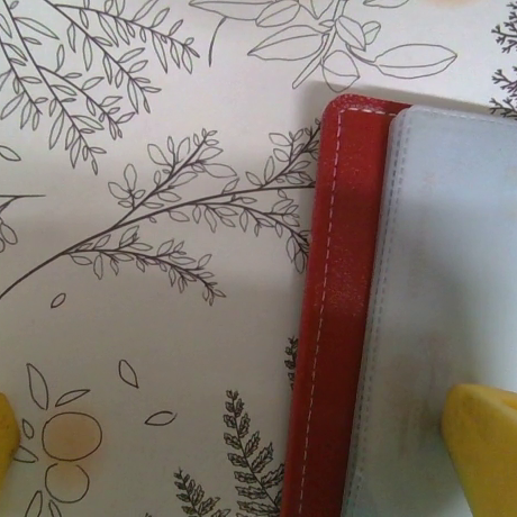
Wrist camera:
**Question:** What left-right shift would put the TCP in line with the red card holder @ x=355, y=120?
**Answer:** From here, 28 mm right.

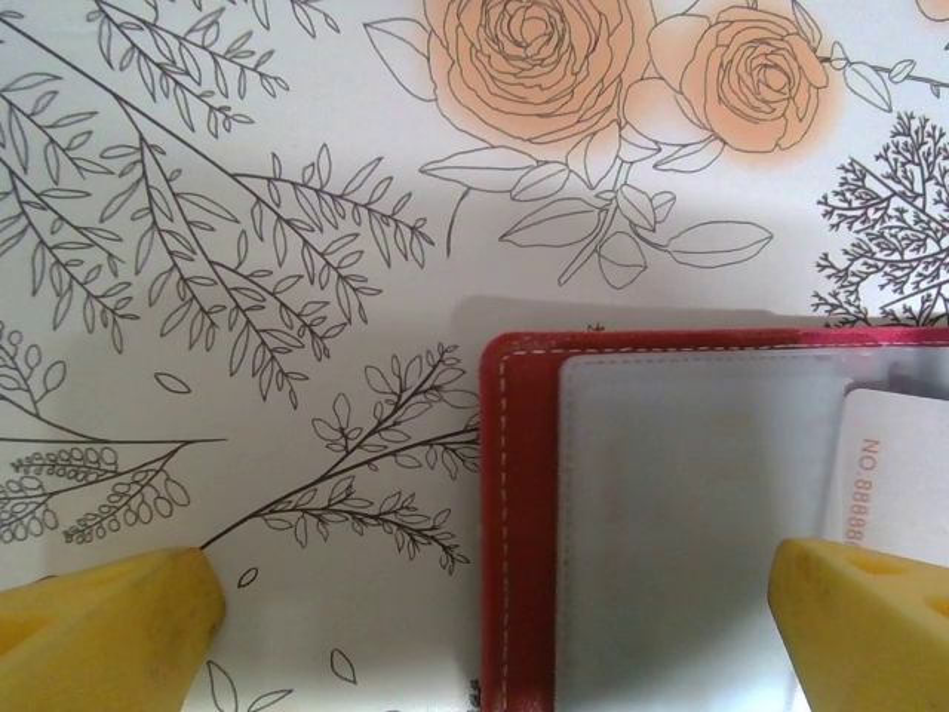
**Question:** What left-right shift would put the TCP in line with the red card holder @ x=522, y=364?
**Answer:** From here, 5 mm right.

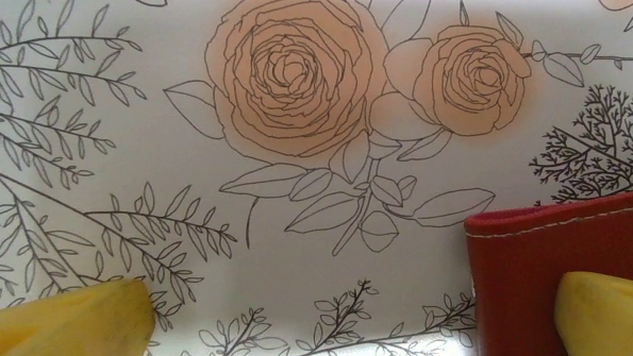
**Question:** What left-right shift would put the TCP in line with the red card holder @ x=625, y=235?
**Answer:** From here, 62 mm right.

